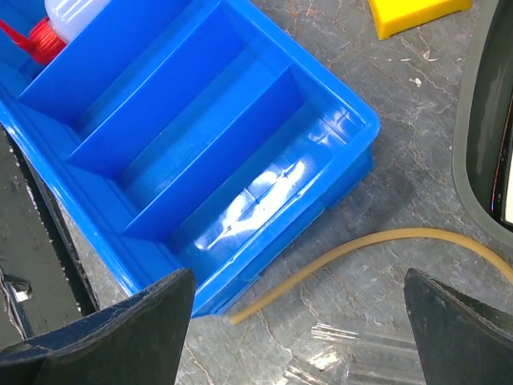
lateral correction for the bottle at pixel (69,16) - left
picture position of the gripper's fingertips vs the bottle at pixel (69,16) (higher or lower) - lower
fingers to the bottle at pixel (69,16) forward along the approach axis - 28.0 cm
